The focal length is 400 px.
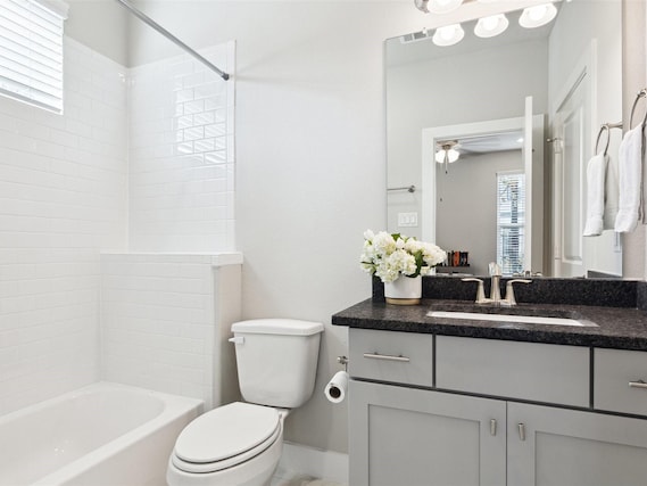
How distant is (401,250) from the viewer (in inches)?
65.4

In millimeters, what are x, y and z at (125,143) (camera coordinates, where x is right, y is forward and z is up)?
(-1257, 2523, 628)

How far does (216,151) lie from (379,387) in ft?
5.27

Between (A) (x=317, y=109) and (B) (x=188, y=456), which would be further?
(A) (x=317, y=109)

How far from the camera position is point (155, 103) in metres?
2.47

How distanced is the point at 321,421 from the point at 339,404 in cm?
14

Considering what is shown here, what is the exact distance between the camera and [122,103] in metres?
2.51

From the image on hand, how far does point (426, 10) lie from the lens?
1783mm

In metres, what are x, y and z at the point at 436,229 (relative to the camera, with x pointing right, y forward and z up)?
(0.51, 1.85, 0.06)

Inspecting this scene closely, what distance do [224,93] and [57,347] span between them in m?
1.65

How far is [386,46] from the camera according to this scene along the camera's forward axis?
193cm

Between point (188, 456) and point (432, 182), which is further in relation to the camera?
point (432, 182)

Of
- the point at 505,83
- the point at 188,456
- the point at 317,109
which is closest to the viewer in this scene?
the point at 188,456

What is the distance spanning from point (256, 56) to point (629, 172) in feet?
5.91

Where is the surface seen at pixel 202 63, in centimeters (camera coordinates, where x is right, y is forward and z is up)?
(-64, 212, 95)

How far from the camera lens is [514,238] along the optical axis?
68.9 inches

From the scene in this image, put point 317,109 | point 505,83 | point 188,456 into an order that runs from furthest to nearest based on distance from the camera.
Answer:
point 317,109, point 505,83, point 188,456

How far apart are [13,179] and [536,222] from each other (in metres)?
2.39

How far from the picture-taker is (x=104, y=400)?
2137mm

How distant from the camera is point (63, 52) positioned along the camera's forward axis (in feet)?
6.99

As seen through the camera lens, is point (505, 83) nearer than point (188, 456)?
No

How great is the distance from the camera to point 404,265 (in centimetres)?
162

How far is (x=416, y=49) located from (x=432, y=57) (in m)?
0.08
